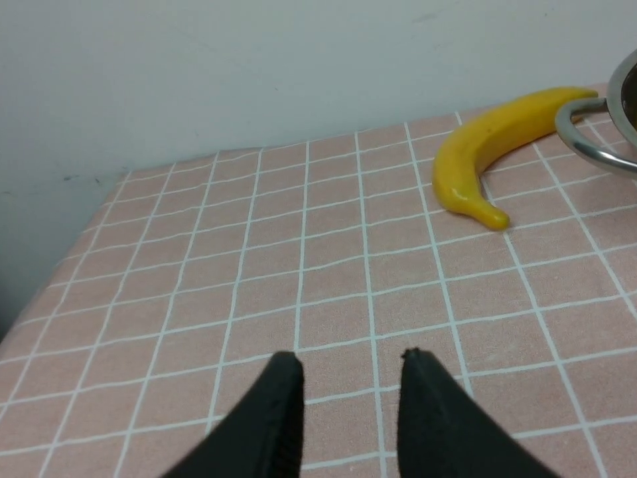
I need to know which is nearer the camera, point [517, 216] or point [171, 125].
1) point [171, 125]
2) point [517, 216]
=> 2
Could you work out the distance between point [171, 125] and point [618, 188]?
1) 14.5 inches
2) 22.9 inches
=> 1
Find the distance between point [38, 155] and the camera.
1) 12.8 inches
2) 21.9 inches
=> 2
distance from camera to point [232, 107]?
1) 9.9 inches
2) 21.0 inches
=> 2
What's the length of the vector from point [316, 218] to point [517, 216]?
1) 5.6 inches
2) 1.5 inches
3) 11.0 inches
4) 2.9 inches
=> 1
Under 40 inches from the camera, point [316, 218]?
1) Yes
2) No
=> 1
Let me know the depth of point [309, 54].
1) 32.6 inches
2) 12.2 inches
3) 19.9 inches
=> 3
Calculate the distance from point [309, 54] to point [38, 155].
1) 29.2 inches
2) 10.4 inches
3) 17.4 inches
4) 6.2 inches
=> 2
